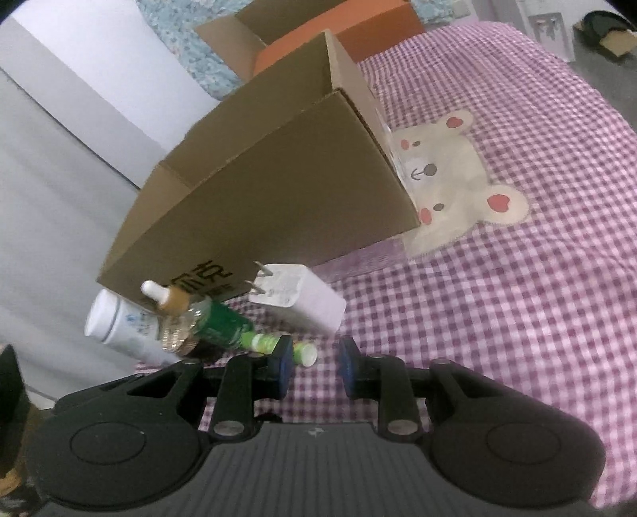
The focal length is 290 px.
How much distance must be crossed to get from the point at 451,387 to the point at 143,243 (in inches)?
9.13

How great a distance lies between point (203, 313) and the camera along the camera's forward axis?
205 millimetres

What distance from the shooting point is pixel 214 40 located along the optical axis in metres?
0.525

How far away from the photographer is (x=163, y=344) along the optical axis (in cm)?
24.5

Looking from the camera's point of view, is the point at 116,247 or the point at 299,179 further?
the point at 116,247

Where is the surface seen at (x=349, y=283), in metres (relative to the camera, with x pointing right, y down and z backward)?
(0.023, 0.009, -0.209)

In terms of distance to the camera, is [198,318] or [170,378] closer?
[170,378]

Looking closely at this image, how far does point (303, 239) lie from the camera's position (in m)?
0.210

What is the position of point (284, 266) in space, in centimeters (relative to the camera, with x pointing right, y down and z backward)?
(-2.0, -0.3, -18.4)

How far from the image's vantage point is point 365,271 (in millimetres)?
207

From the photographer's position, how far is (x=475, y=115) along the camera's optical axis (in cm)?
21.6

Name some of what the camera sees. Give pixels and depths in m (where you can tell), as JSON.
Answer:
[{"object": "tube", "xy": [267, 343]}, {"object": "charger", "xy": [299, 298], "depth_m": 0.168}, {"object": "cloth", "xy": [518, 298], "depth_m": 0.134}, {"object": "box", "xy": [279, 191], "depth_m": 0.172}]

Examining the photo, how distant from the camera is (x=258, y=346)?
0.211 m

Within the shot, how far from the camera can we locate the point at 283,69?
28.3 centimetres

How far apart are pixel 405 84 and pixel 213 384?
37.6 cm

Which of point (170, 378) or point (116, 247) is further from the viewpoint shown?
point (116, 247)

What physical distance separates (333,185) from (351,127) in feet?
0.129

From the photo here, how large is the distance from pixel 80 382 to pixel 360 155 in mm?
1222
